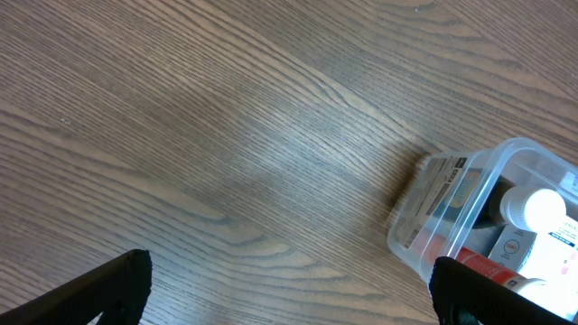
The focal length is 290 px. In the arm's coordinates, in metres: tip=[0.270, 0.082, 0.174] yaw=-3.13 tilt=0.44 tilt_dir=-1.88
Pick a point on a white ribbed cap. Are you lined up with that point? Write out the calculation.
White ribbed cap: at (533, 207)
Going straight down, the gripper lands at: (259, 192)
Gap right in the picture ≈ 0.169 m
Gap up in the picture ≈ 0.004 m
Picture right, in the arm's axes = (cos(yaw), sin(yaw)) = (cos(-3.13), sin(-3.13)) = (-1.000, -0.012)
Picture up, in the arm's axes = (-sin(yaw), cos(yaw)) = (0.012, -1.000)
Move = gap right × picture right + gap up × picture up = 0.169 × (-1.000, -0.012) + 0.004 × (0.012, -1.000) = (-0.169, -0.006) m
New position = tip + move = (0.270, 0.082) + (-0.169, -0.006) = (0.101, 0.076) m
Distance to move = √((-0.169)² + (-0.006)²) = 0.169 m
Lined up (within 0.02 m)? 0.169 ≥ 0.02, so no
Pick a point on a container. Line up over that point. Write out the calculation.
Container: at (436, 212)
Going straight down, the gripper lands at: (259, 192)
Gap right in the picture ≈ 0.136 m
Gap up in the picture ≈ -0.009 m
Picture right, in the arm's axes = (cos(yaw), sin(yaw)) = (cos(-3.13), sin(-3.13)) = (-1.000, -0.012)
Picture up, in the arm's axes = (-sin(yaw), cos(yaw)) = (0.012, -1.000)
Move = gap right × picture right + gap up × picture up = 0.136 × (-1.000, -0.012) + (-0.009) × (0.012, -1.000) = (-0.136, 0.007) m
New position = tip + move = (0.270, 0.082) + (-0.136, 0.007) = (0.134, 0.089) m
Distance to move = √((-0.136)² + 0.007²) = 0.136 m
Lined up already (within 0.02 m)? 0.136 ≥ 0.02, so no
